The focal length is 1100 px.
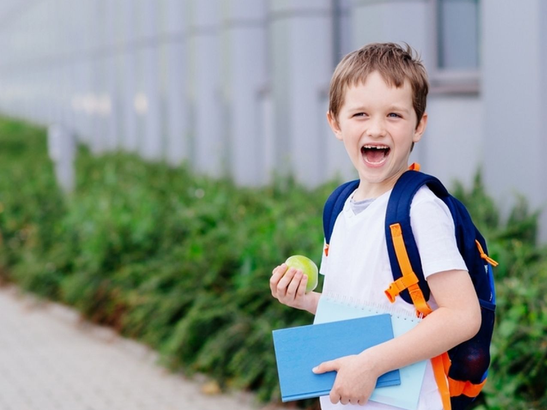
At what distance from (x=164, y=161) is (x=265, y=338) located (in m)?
9.43

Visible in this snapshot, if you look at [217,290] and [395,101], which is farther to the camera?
[217,290]

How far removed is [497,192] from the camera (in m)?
7.12

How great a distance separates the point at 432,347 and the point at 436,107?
634 cm

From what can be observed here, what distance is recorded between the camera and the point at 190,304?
7139 mm

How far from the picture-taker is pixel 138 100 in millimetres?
17682

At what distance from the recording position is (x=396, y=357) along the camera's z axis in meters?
2.36

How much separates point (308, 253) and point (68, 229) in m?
4.09

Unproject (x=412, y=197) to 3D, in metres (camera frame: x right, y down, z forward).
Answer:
(0.31, -0.02, 2.41)

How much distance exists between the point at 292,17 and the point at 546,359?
6563 mm

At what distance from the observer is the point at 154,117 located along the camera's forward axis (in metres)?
16.9

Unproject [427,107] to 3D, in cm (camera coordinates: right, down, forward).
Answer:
(124, -79, 876)

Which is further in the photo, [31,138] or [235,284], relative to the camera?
[31,138]

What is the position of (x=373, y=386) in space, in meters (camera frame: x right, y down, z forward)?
(0.22, 0.39, 2.36)

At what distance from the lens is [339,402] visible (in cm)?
246

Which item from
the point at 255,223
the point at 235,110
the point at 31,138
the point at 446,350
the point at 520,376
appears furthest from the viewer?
the point at 31,138

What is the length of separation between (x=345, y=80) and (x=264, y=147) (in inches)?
399

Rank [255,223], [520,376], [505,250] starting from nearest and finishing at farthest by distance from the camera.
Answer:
[520,376] < [505,250] < [255,223]

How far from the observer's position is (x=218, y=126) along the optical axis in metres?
13.9

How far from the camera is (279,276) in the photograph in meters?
2.54

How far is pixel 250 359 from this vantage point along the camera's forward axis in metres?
6.19

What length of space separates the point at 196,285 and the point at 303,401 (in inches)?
59.7

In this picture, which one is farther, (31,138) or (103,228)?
(31,138)
